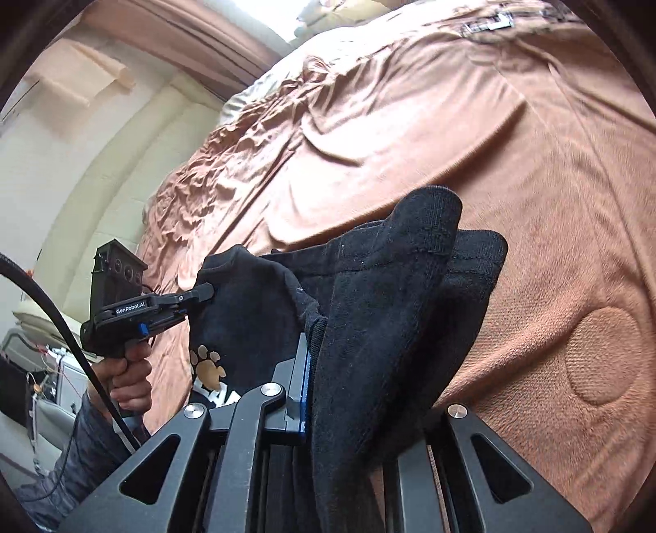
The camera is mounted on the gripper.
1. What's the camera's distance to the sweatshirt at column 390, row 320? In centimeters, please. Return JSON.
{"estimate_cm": 6.6}
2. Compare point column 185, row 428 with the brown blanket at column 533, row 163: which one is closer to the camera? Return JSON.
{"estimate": "point column 185, row 428"}
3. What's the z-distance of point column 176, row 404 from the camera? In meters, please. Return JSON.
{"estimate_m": 0.269}
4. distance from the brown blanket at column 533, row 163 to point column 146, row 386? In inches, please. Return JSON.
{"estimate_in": 14.5}
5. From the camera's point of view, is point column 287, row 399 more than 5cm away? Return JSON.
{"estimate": true}
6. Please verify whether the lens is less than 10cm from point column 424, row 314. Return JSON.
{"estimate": true}
